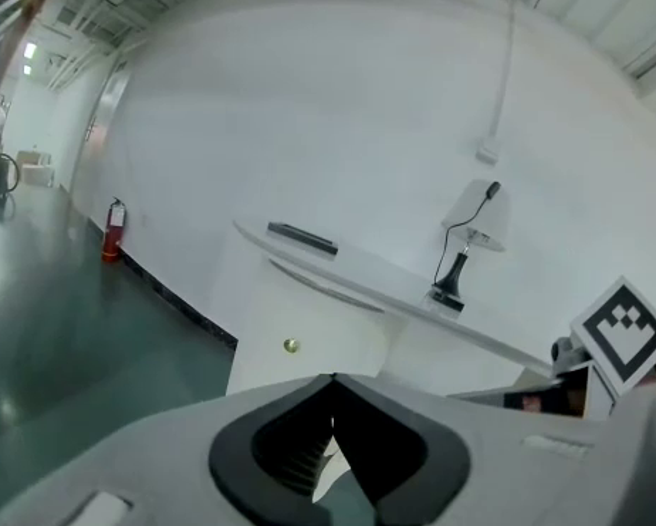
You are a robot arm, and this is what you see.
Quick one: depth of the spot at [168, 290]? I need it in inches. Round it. Approx. 49 inches.
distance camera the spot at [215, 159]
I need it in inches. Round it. Approx. 42 inches.
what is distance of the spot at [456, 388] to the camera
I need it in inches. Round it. Approx. 29 inches.
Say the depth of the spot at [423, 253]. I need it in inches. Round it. Approx. 30 inches.
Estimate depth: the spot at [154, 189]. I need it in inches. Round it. Approx. 49 inches.
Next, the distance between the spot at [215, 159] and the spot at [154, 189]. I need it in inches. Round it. Approx. 25 inches.
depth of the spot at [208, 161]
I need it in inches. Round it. Approx. 42 inches.
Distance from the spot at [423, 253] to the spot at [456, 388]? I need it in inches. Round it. Approx. 24 inches.
